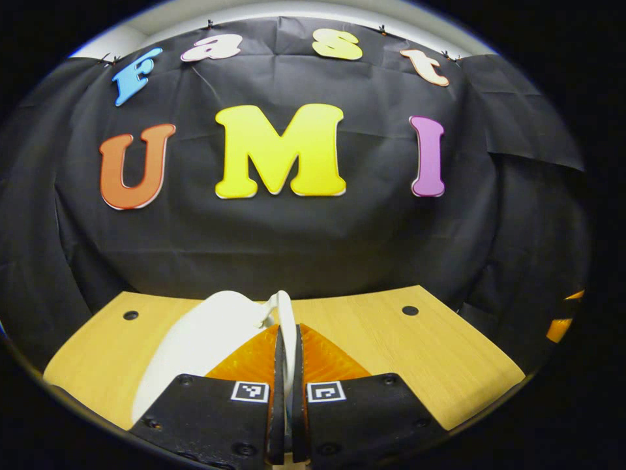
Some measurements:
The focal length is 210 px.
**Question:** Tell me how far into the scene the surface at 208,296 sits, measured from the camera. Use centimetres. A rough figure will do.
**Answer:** approx. 55cm

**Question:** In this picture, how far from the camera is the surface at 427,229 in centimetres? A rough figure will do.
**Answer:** approx. 61cm

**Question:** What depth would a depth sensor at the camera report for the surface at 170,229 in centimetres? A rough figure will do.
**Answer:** approx. 47cm

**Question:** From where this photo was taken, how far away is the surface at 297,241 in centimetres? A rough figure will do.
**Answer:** approx. 54cm

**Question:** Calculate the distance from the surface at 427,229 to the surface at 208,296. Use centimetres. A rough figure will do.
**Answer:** approx. 74cm

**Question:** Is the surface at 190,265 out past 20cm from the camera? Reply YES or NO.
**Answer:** YES

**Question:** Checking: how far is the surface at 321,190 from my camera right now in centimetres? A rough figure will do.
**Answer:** approx. 51cm

